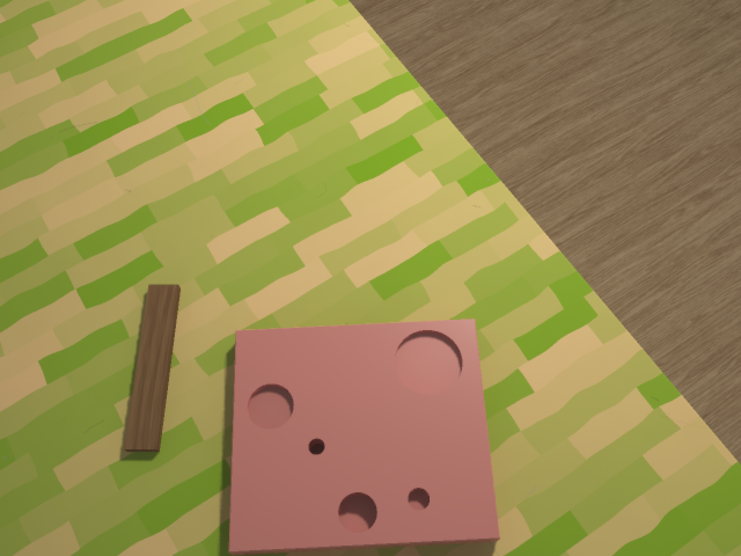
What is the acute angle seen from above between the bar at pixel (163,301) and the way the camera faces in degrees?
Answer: approximately 2 degrees
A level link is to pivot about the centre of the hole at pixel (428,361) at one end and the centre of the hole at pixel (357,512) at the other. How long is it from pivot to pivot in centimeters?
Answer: approximately 9 cm
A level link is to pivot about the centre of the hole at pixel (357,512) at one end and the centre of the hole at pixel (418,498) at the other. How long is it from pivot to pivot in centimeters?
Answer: approximately 3 cm
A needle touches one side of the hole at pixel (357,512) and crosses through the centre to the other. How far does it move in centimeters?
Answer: approximately 2 cm
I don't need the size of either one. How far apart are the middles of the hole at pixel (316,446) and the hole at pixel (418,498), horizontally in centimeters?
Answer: approximately 6 cm
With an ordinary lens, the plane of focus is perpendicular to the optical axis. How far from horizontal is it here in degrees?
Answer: approximately 25 degrees
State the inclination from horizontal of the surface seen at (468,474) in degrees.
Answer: approximately 0 degrees
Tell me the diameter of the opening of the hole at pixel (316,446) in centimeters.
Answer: approximately 1 cm
